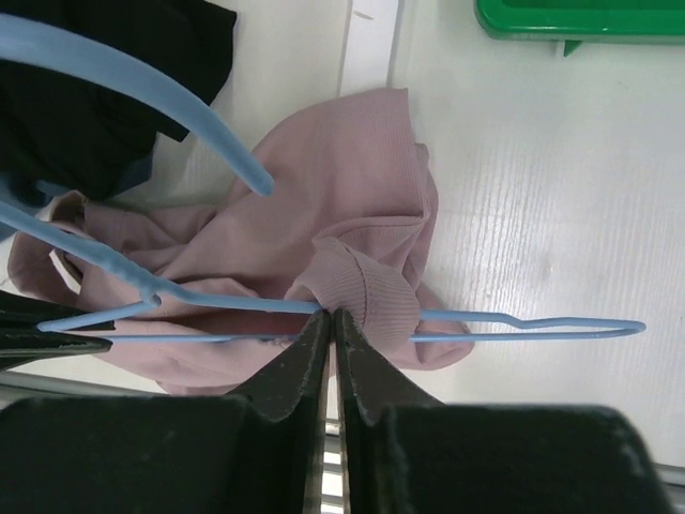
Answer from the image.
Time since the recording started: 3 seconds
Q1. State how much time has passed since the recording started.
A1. 3 seconds

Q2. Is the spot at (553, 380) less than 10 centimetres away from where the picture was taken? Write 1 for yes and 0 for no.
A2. 0

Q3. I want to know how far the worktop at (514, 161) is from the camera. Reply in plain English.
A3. 28.1 centimetres from the camera.

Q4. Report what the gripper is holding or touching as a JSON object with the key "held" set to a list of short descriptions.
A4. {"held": ["dusty pink fabric"]}

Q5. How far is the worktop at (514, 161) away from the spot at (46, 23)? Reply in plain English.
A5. That's roughly 30.6 centimetres.

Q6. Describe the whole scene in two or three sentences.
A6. A dark gripper reaches over a pale surface where a crumpled dusty pink cloth lies, with a blue wire hanger across it. Another blue curved piece and some black fabric are on the left. Part of a green plastic container shows at the top right.

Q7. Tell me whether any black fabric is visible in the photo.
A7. Yes, there is.

